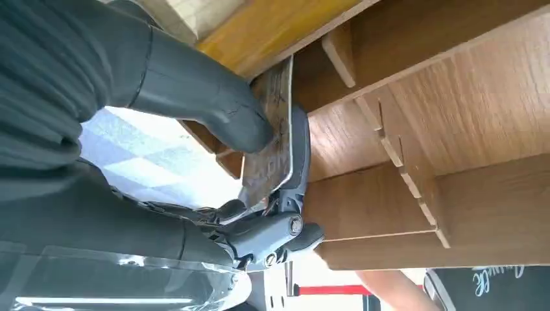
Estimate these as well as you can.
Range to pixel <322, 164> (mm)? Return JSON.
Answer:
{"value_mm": 229}
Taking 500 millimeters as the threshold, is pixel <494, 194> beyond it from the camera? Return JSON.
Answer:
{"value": false}
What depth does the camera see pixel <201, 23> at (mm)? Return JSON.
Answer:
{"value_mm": 180}
